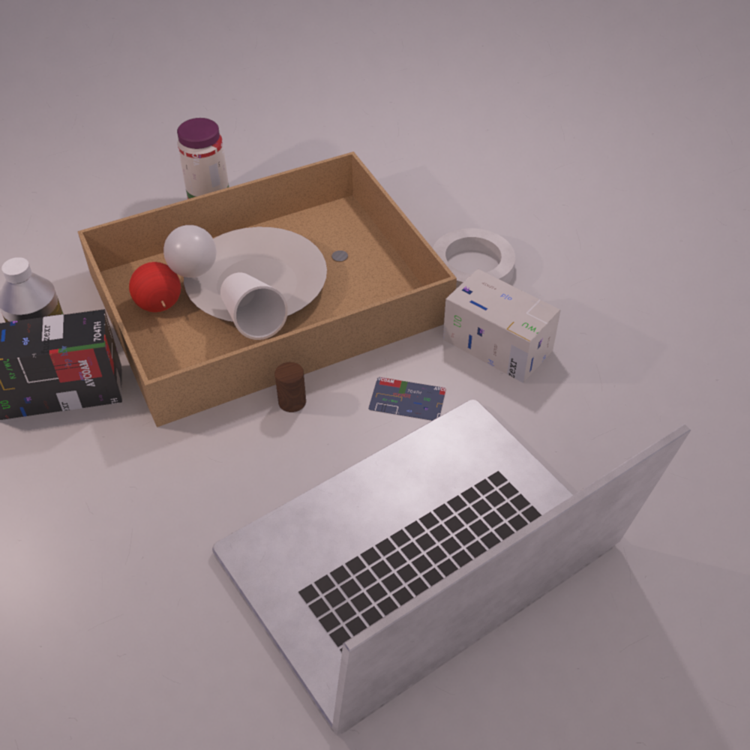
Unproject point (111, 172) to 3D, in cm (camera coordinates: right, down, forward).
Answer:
(-40.3, -30.9, 146.0)

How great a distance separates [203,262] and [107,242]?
0.162 m

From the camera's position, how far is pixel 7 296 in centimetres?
110.4

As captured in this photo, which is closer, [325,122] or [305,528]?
[305,528]

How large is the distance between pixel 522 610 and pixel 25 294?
658mm

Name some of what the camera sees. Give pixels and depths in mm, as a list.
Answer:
- ball (190,251): 1194 mm
- cup (255,307): 1222 mm

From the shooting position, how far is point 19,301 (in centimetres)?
110.3

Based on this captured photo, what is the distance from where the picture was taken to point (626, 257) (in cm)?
132.5

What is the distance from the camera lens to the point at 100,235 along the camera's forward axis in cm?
126.5

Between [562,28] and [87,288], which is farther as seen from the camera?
[562,28]

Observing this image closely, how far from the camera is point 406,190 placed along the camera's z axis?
1.429 metres

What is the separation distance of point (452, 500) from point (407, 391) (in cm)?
17.5

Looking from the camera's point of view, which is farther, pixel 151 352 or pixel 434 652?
pixel 151 352

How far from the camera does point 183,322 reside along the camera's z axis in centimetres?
123.8

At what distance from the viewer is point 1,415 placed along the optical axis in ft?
3.701

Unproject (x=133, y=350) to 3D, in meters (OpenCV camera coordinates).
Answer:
(-0.279, -0.028, 1.106)

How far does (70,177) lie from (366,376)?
2.000 ft

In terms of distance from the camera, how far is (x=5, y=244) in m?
1.348
